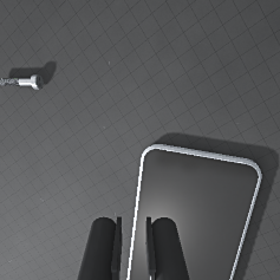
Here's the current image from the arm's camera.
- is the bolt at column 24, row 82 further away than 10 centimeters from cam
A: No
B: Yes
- B: Yes
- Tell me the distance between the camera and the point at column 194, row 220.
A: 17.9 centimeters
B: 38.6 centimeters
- A: 17.9 centimeters
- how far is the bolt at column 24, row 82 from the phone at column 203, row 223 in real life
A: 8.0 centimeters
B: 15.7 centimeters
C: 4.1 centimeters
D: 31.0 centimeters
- B: 15.7 centimeters
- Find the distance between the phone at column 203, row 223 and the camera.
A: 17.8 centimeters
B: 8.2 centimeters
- A: 17.8 centimeters
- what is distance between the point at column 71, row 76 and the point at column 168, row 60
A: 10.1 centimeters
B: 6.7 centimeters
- B: 6.7 centimeters
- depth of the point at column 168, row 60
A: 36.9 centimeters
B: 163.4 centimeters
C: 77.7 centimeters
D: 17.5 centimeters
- D: 17.5 centimeters
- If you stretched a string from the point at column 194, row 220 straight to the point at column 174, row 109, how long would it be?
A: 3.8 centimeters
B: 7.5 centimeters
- B: 7.5 centimeters
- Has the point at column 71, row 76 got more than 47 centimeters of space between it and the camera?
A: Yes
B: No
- B: No
